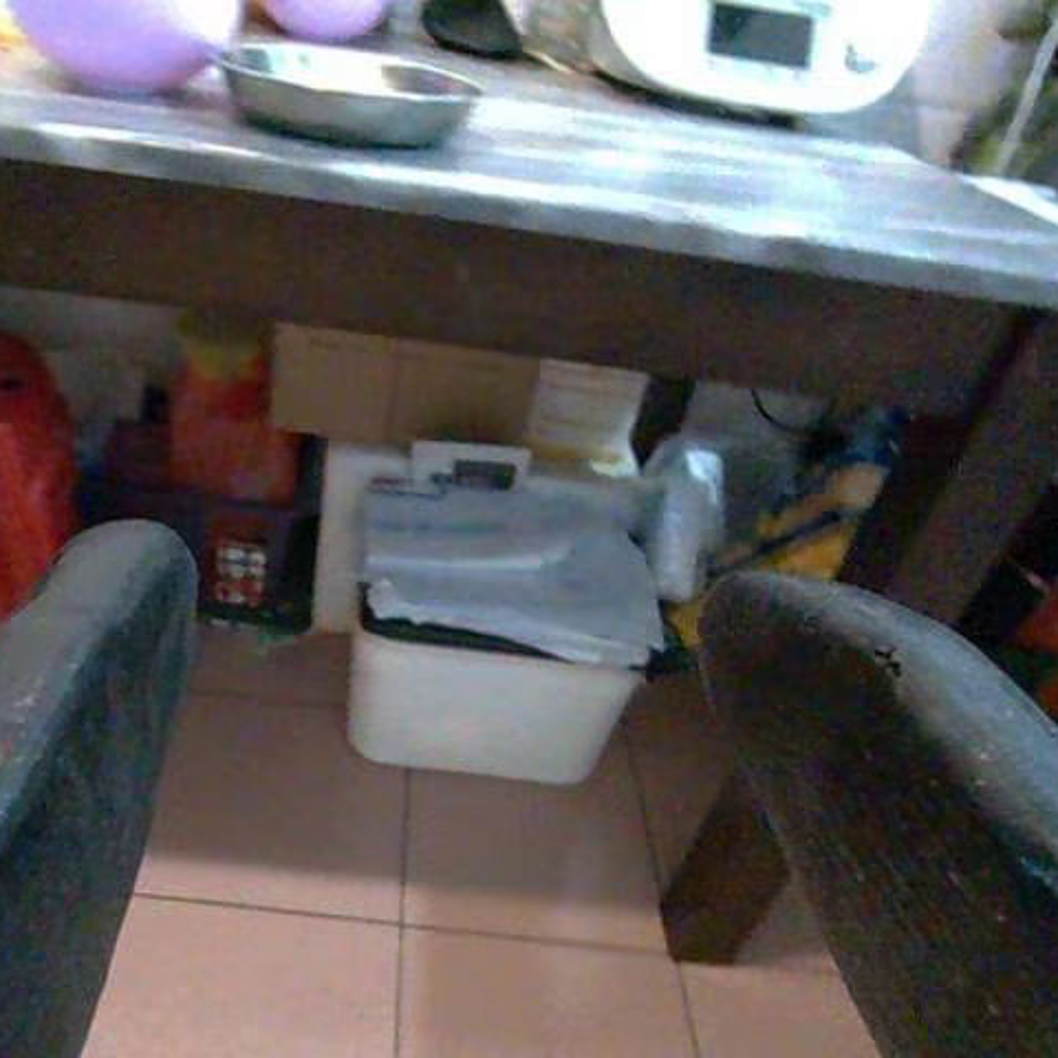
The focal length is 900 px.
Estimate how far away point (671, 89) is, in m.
0.755
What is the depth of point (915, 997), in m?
0.069
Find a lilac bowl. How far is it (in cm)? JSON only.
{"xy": [122, 45], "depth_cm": 47.9}
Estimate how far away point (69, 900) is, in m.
0.067
